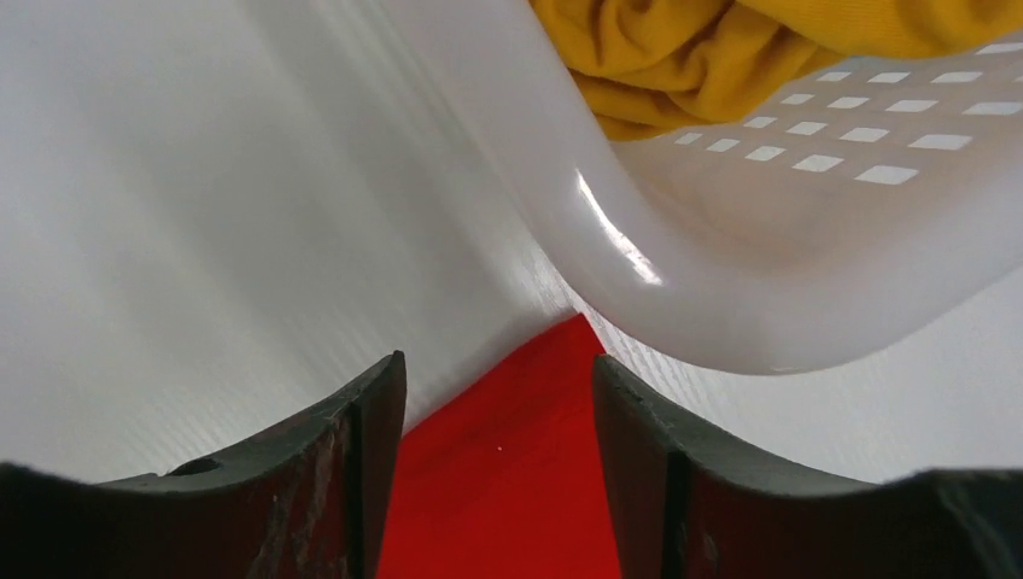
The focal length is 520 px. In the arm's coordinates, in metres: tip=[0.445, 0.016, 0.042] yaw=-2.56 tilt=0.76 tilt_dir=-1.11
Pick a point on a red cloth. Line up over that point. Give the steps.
Red cloth: at (498, 515)
Where the gripper would land: (491, 347)
Error right in the picture ≈ 0.003 m
Error up in the picture ≈ -0.061 m
Picture right, in the arm's axes = (cos(yaw), sin(yaw)) = (cos(-2.56), sin(-2.56)) = (-0.836, -0.549)
Picture up, in the arm's axes = (-sin(yaw), cos(yaw)) = (0.549, -0.836)
Move = error right · picture right + error up · picture up = 0.003 · (-0.836, -0.549) + (-0.061) · (0.549, -0.836) = (-0.036, 0.049) m
Goal = tip + move = (0.445, 0.016) + (-0.036, 0.049) = (0.409, 0.065) m
Length of the move = √((-0.036)² + 0.049²) = 0.061 m
Already lined up (within 0.02 m)? 0.061 ≥ 0.02, so no
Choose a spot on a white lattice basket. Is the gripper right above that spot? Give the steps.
White lattice basket: at (772, 238)
Where the gripper would land: (491, 347)
Error right in the picture ≈ 0.035 m
Error up in the picture ≈ 0.037 m
Picture right, in the arm's axes = (cos(yaw), sin(yaw)) = (cos(-2.56), sin(-2.56)) = (-0.836, -0.549)
Picture up, in the arm's axes = (-sin(yaw), cos(yaw)) = (0.549, -0.836)
Move = error right · picture right + error up · picture up = 0.035 · (-0.836, -0.549) + 0.037 · (0.549, -0.836) = (-0.009, -0.050) m
Goal = tip + move = (0.445, 0.016) + (-0.009, -0.050) = (0.436, -0.034) m
Length of the move = √((-0.009)² + (-0.050)²) = 0.051 m
Lined up (within 0.02 m)? 0.051 ≥ 0.02, so no
